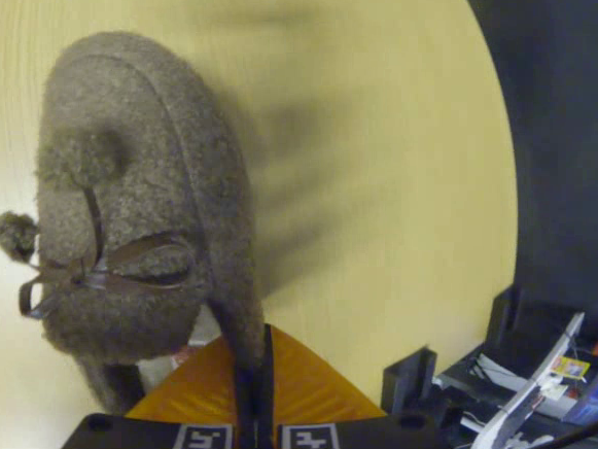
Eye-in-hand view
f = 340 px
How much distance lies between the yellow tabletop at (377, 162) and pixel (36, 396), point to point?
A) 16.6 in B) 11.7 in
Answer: B) 11.7 in
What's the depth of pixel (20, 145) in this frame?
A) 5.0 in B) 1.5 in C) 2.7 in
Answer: A) 5.0 in
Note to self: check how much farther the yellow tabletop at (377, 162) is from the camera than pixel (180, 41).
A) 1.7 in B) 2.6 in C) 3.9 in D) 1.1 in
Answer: B) 2.6 in
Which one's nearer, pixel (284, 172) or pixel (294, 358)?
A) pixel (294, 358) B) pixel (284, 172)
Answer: A) pixel (294, 358)
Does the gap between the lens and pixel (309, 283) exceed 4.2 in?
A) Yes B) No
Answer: A) Yes
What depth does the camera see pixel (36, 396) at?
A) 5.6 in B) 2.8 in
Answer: A) 5.6 in
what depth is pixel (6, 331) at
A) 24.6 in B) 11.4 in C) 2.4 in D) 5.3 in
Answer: D) 5.3 in
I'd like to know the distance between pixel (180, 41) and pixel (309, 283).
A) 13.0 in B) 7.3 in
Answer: B) 7.3 in
